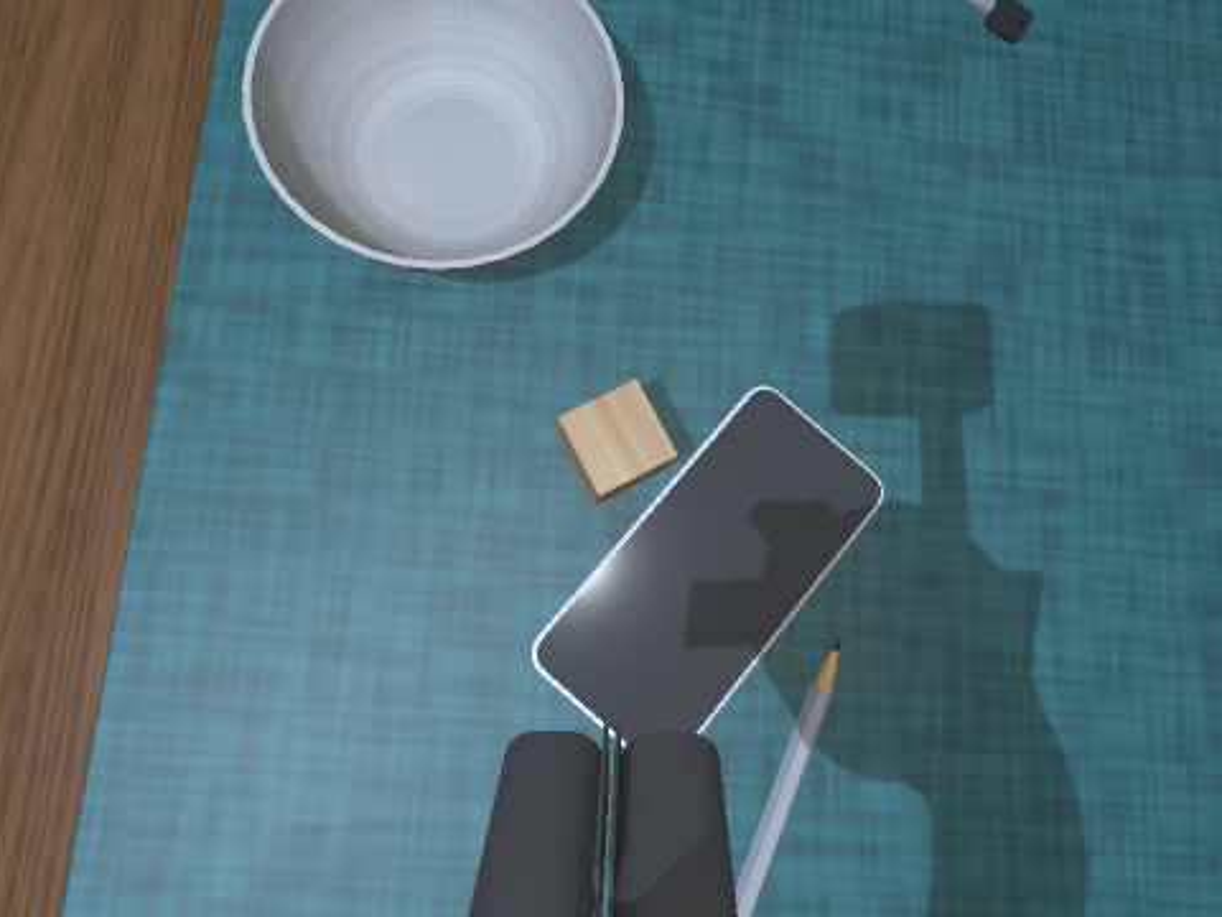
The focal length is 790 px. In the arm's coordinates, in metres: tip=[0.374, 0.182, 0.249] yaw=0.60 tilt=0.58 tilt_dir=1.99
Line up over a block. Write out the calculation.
Block: pixel (614, 441)
Going straight down, the gripper lands at: (573, 648)
Gap right in the picture ≈ 0.014 m
Gap up in the picture ≈ 0.080 m
Picture right, in the arm's axes = (cos(yaw), sin(yaw)) = (cos(0.60), sin(0.60)) = (0.825, 0.565)
Picture up, in the arm's axes = (-sin(yaw), cos(yaw)) = (-0.565, 0.825)
Move = gap right * picture right + gap up * picture up = 0.014 * (0.825, 0.565) + 0.080 * (-0.565, 0.825) = (-0.034, 0.074) m
Target = tip + move = (0.374, 0.182) + (-0.034, 0.074) = (0.340, 0.256) m
Distance to move = sqrt((-0.034)^2 + 0.074^2) = 0.081 m
Lined up before the move (within 0.02 m)? 0.081 >= 0.02, so no
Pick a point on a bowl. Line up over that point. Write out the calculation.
Bowl: pixel (434, 123)
Going straight down, the gripper lands at: (573, 648)
Gap right in the picture ≈ -0.068 m
Gap up in the picture ≈ 0.230 m
Picture right, in the arm's axes = (cos(yaw), sin(yaw)) = (cos(0.60), sin(0.60)) = (0.825, 0.565)
Picture up, in the arm's axes = (-sin(yaw), cos(yaw)) = (-0.565, 0.825)
Move = gap right * picture right + gap up * picture up = -0.068 * (0.825, 0.565) + 0.230 * (-0.565, 0.825) = (-0.186, 0.151) m
Target = tip + move = (0.374, 0.182) + (-0.186, 0.151) = (0.188, 0.333) m
Distance to move = sqrt((-0.186)^2 + 0.151^2) = 0.240 m
Lined up before the move (within 0.02 m)? 0.240 >= 0.02, so no
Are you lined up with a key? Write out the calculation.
Key: pixel (1004, 19)
Going straight down, the gripper lands at: (573, 648)
Gap right in the picture ≈ 0.211 m
Gap up in the picture ≈ 0.309 m
Picture right, in the arm's axes = (cos(yaw), sin(yaw)) = (cos(0.60), sin(0.60)) = (0.825, 0.565)
Picture up, in the arm's axes = (-sin(yaw), cos(yaw)) = (-0.565, 0.825)
Move = gap right * picture right + gap up * picture up = 0.211 * (0.825, 0.565) + 0.309 * (-0.565, 0.825) = (-0.001, 0.374) m
Target = tip + move = (0.374, 0.182) + (-0.001, 0.374) = (0.373, 0.556) m
Distance to move = sqrt((-0.001)^2 + 0.374^2) = 0.374 m
Lined up (within 0.02 m)? 0.374 >= 0.02, so no
